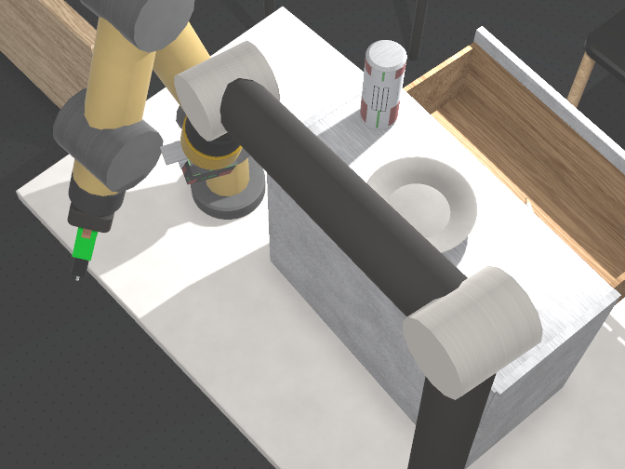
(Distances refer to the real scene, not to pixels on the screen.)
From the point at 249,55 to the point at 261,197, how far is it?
62.7 cm

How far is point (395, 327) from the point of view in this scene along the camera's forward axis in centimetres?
134.6

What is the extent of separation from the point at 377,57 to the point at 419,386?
18.09 inches

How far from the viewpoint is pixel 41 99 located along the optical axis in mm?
2559

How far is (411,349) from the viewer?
86.6 centimetres

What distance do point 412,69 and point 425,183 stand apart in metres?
1.346

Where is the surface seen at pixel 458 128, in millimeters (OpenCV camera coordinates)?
(230, -167, 1579)

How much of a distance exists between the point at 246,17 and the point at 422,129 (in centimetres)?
142.9

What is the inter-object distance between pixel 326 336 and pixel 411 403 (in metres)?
0.187

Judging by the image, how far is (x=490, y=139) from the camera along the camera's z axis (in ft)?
5.152

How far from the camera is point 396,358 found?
55.60 inches

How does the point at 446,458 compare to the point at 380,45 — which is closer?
the point at 446,458

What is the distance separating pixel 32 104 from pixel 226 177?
3.680ft

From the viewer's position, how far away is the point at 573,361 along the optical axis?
141.3 centimetres

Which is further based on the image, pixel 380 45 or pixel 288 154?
pixel 380 45

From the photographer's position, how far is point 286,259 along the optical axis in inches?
61.71

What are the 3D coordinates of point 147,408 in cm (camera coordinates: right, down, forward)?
(-35.4, 37.2, 215.1)

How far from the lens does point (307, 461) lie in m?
1.477

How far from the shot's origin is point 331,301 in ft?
4.942

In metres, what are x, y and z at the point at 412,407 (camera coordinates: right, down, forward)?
(0.147, 0.254, 1.473)
